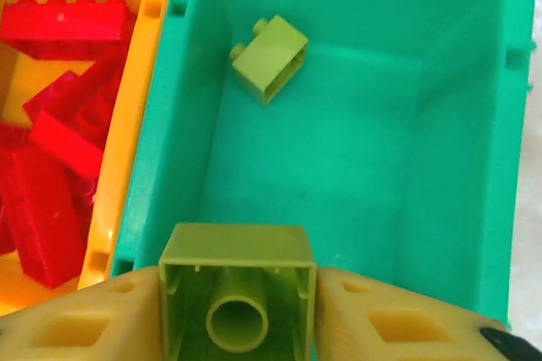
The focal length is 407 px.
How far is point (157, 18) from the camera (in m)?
0.146
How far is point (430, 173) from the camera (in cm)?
17.1
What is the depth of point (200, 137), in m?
0.182
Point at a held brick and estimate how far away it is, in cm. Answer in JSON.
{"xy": [237, 278], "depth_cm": 8.7}
